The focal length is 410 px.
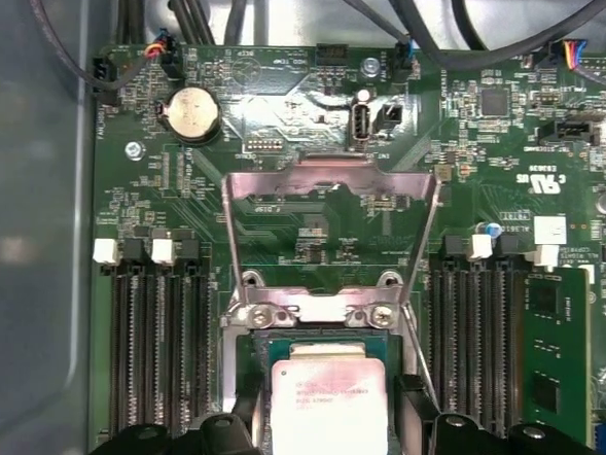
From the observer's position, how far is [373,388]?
151mm

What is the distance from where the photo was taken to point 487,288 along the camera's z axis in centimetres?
15.8

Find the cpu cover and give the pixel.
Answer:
[331, 176]

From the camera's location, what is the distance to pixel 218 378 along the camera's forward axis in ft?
0.52

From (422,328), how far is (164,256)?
0.10 meters

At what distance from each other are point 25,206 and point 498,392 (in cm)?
18.0

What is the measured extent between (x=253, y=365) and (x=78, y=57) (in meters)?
0.14

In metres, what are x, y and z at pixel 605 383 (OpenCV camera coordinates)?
(0.123, 0.063, 0.162)

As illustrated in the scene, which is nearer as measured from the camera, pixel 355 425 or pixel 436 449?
pixel 436 449

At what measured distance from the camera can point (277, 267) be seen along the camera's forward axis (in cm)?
16.2

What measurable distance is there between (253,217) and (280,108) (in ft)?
0.15

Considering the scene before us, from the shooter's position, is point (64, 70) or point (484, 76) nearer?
point (64, 70)

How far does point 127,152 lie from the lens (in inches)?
6.40

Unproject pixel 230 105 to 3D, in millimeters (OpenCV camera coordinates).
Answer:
(-29, -49, 165)

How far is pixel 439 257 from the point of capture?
0.497 feet

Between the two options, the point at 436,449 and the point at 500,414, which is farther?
the point at 500,414

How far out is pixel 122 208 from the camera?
0.16 m

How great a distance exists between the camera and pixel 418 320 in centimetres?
16.0
